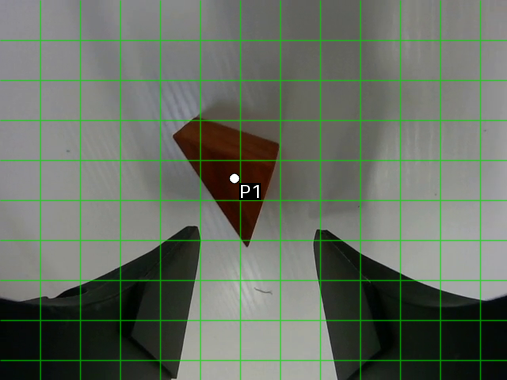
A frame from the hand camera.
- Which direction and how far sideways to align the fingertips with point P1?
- Approximately 0.3 inches to the left.
